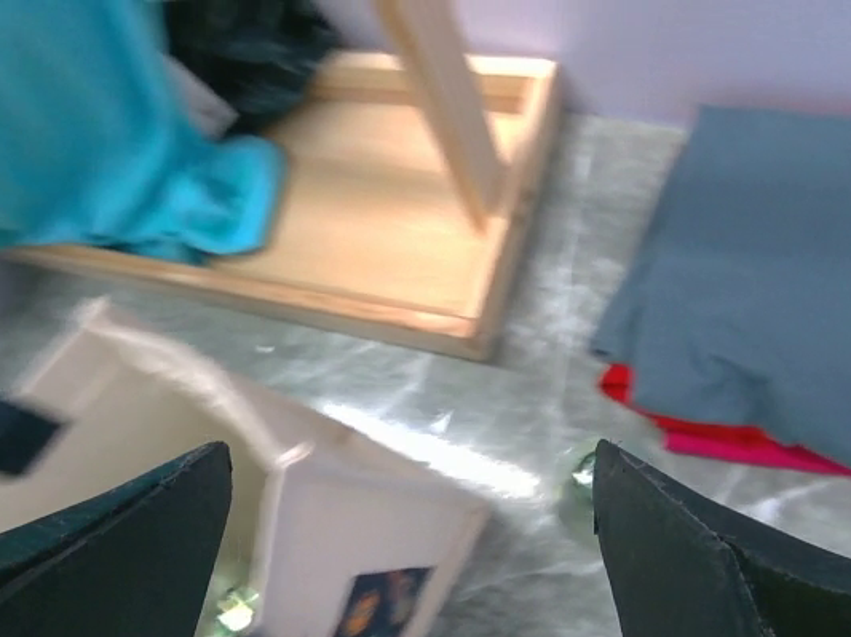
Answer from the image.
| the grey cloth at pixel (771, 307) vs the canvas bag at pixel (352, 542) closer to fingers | canvas bag |
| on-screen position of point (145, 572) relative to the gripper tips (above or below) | below |
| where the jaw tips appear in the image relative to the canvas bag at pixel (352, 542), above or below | above |
